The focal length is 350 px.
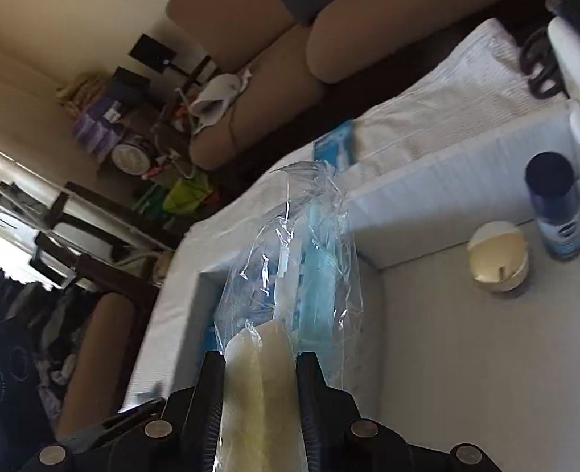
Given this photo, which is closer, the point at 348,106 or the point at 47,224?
the point at 348,106

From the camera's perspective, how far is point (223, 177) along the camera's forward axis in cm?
131.7

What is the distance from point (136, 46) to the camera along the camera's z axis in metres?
1.506

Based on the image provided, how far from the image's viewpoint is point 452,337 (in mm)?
232

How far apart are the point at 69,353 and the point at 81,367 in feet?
0.364

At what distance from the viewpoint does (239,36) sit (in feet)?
4.457

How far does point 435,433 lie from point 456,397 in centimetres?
2.9

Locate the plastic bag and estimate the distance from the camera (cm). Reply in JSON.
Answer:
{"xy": [259, 435], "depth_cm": 9.4}

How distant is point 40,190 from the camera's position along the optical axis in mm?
1346

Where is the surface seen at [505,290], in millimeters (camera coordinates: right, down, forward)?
(137, 30, 192)

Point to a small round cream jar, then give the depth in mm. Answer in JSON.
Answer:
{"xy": [499, 258], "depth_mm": 195}

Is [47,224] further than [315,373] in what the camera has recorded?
Yes

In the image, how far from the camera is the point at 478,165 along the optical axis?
187 mm

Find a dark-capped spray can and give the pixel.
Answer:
(556, 207)

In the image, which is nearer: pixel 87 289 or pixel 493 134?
pixel 493 134

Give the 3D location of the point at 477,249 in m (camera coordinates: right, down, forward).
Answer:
(0.123, 0.006, 0.208)

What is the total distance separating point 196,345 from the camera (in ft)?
1.137

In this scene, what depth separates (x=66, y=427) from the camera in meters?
0.845

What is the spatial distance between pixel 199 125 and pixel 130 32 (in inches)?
34.81

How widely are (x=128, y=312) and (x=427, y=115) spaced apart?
110.7cm
